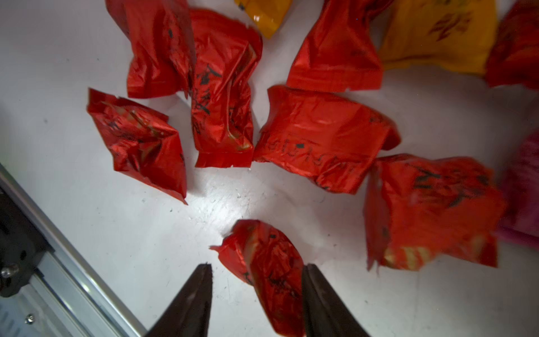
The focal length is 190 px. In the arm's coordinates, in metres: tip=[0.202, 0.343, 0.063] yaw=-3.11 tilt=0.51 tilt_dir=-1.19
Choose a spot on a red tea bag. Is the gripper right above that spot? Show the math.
Red tea bag: at (227, 43)
Spot straight below the gripper: (268, 260)
Error right in the picture ≈ -0.028 m
Error up in the picture ≈ 0.126 m
Picture right, in the arm's axes = (cos(yaw), sin(yaw)) = (cos(-3.11), sin(-3.11)) = (-1.000, -0.032)
Picture up, in the arm's axes = (-sin(yaw), cos(yaw)) = (0.032, -1.000)
Move = error right * picture right + error up * picture up = -0.028 * (-1.000, -0.032) + 0.126 * (0.032, -1.000) = (0.032, -0.125) m
New position = tip + move = (0.202, 0.343) + (0.032, -0.125) = (0.234, 0.218) m
Distance to move = sqrt(0.032^2 + (-0.125)^2) = 0.129 m
Lined up (within 0.02 m)? 0.129 >= 0.02, so no
